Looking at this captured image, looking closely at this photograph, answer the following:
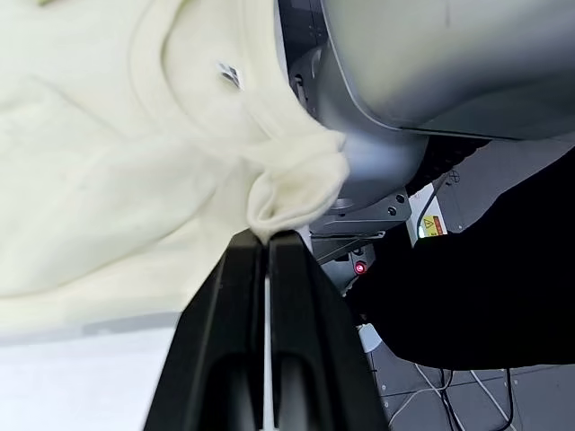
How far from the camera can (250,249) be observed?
0.075 metres

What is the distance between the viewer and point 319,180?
0.094 metres

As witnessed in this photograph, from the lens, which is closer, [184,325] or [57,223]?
[184,325]

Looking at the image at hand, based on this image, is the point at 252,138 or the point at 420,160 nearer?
the point at 252,138

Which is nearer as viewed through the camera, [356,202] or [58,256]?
[58,256]

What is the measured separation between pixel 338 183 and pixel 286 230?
0.093ft

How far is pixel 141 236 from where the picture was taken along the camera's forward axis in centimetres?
11.8

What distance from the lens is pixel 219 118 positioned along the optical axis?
0.131 m

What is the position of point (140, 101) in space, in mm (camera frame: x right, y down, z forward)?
(-74, -63, 137)

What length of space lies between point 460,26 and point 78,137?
173mm

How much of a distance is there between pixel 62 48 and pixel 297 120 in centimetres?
13.3

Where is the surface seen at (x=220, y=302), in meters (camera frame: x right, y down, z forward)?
(-0.015, 0.017, 0.061)

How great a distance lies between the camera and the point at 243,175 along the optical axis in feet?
0.372

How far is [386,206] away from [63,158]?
0.260m

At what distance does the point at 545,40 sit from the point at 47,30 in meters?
0.231

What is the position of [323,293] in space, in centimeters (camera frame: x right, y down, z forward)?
(0.8, 1.5, 6.3)

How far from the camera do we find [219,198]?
0.383 feet

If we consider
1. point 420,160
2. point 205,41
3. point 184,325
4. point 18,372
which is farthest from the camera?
point 420,160

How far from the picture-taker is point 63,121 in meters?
0.128

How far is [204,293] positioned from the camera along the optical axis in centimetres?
6.4

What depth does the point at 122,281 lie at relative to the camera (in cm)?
11.5

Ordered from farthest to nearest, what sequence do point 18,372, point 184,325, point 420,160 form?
point 420,160 → point 18,372 → point 184,325
